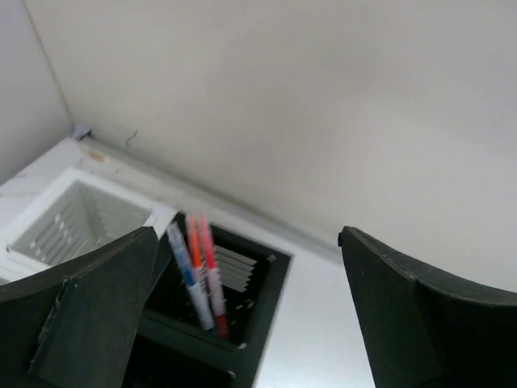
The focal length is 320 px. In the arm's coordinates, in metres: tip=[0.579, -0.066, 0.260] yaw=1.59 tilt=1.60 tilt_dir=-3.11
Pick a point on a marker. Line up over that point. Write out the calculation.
Marker: at (212, 272)
Where the gripper would land: (206, 359)
Offset right in the picture ≈ -0.009 m
Offset up in the picture ≈ 0.039 m
Picture right, in the arm's axes = (cos(yaw), sin(yaw)) = (cos(1.59), sin(1.59)) = (-0.019, 1.000)
Picture up, in the arm's axes = (-sin(yaw), cos(yaw)) = (-1.000, -0.019)
Move = offset right · picture right + offset up · picture up = -0.009 · (-0.019, 1.000) + 0.039 · (-1.000, -0.019) = (-0.039, -0.010) m
New position = tip + move = (0.579, -0.066) + (-0.039, -0.010) = (0.540, -0.076) m
Distance to move = √((-0.039)² + (-0.010)²) = 0.040 m
Lined up already (within 0.02 m)? 0.040 ≥ 0.02, so no
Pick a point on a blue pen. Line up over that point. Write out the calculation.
Blue pen: at (199, 301)
Where the gripper would land: (206, 359)
Offset right in the picture ≈ -0.017 m
Offset up in the picture ≈ 0.019 m
Picture right, in the arm's axes = (cos(yaw), sin(yaw)) = (cos(1.59), sin(1.59)) = (-0.019, 1.000)
Picture up, in the arm's axes = (-sin(yaw), cos(yaw)) = (-1.000, -0.019)
Move = offset right · picture right + offset up · picture up = -0.017 · (-0.019, 1.000) + 0.019 · (-1.000, -0.019) = (-0.019, -0.017) m
New position = tip + move = (0.579, -0.066) + (-0.019, -0.017) = (0.560, -0.083) m
Distance to move = √((-0.019)² + (-0.017)²) = 0.025 m
Lined up already (within 0.02 m)? 0.025 ≥ 0.02, so no
